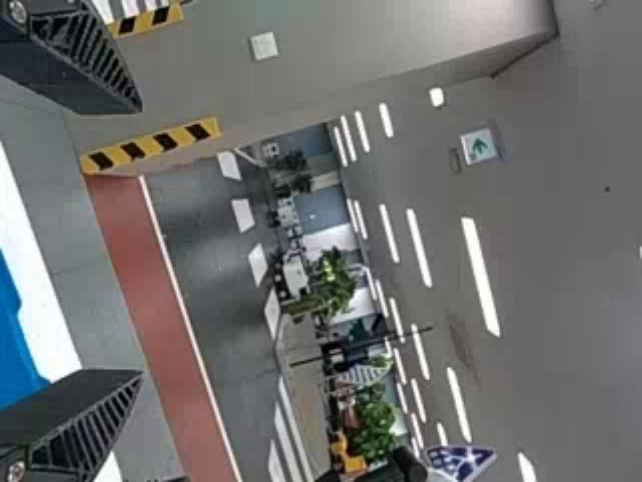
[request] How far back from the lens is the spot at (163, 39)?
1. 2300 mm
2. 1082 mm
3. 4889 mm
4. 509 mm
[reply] 1
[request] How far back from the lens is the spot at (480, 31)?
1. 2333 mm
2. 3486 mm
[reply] 1
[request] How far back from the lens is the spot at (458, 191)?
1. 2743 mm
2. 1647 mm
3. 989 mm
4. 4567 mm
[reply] 4
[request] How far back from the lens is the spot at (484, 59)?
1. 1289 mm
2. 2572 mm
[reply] 2
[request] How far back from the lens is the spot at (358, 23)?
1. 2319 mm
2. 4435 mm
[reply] 1
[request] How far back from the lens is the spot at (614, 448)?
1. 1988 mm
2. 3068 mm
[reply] 2
